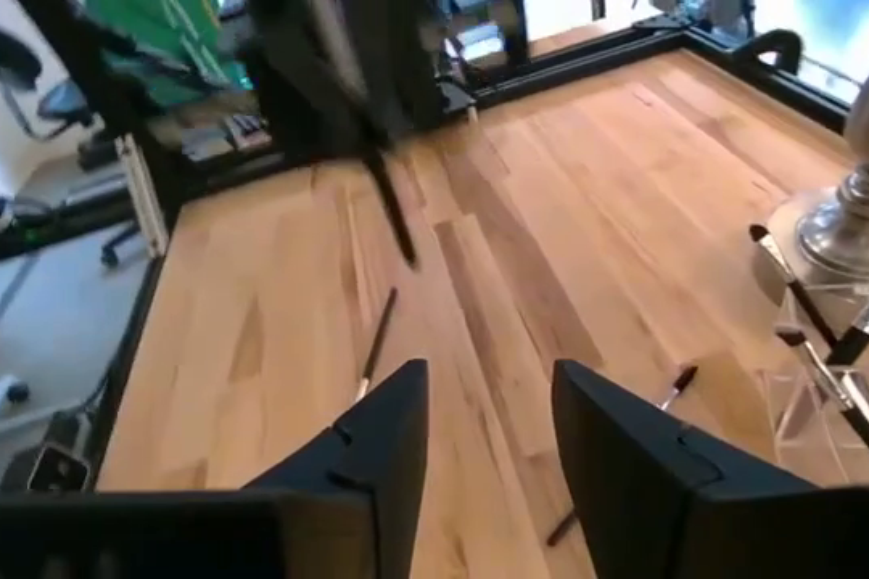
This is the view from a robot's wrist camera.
Prompt: How far off is the thin brush handle at column 852, row 415 from the fingertips in each gripper direction?
Response: right by 187 mm / down by 91 mm / forward by 120 mm

Prompt: fingers to the dark-handled brush at column 687, row 375 how far
Response: about 292 mm

